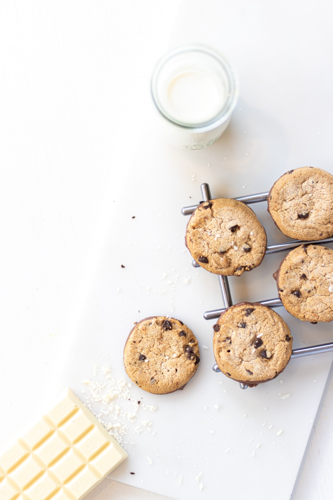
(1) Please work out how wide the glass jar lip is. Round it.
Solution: 7 centimetres
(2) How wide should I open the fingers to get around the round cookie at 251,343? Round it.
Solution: 7 centimetres
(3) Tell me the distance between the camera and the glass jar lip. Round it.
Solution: 47 centimetres
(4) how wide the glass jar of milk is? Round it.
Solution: 7 centimetres
